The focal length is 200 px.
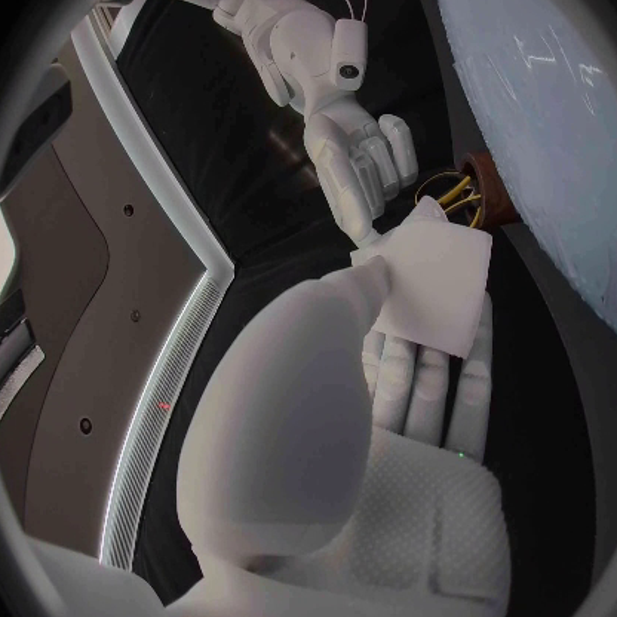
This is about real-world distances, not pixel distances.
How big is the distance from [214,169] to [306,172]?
2.037ft

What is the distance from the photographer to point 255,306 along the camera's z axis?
3.843 feet

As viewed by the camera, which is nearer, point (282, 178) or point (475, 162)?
point (475, 162)

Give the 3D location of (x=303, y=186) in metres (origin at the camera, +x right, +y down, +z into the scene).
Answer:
(-0.040, -0.593, 1.137)

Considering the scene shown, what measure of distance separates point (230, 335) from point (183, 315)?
390mm

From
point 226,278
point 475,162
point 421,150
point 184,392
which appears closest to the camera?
point 475,162

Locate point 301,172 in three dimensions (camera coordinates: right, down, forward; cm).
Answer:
(-4.9, -63.8, 108.6)

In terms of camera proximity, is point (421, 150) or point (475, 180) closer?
point (475, 180)

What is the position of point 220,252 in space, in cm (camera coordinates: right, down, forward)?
(-70.1, -35.6, 149.6)

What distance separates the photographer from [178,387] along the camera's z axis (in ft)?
3.68

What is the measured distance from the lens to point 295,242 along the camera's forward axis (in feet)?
4.29

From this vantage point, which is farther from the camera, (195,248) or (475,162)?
(195,248)

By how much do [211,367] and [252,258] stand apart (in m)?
0.74

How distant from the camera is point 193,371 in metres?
1.19

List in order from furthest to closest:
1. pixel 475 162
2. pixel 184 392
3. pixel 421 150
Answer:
pixel 184 392 > pixel 421 150 > pixel 475 162

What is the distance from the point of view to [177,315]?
1.18 metres

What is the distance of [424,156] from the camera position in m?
0.82

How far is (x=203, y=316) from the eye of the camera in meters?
1.34

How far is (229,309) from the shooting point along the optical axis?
1.34 metres

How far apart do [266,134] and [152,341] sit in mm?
1175

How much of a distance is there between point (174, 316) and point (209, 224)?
0.62 meters

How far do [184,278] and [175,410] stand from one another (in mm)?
705

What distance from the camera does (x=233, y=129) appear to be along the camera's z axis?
969mm
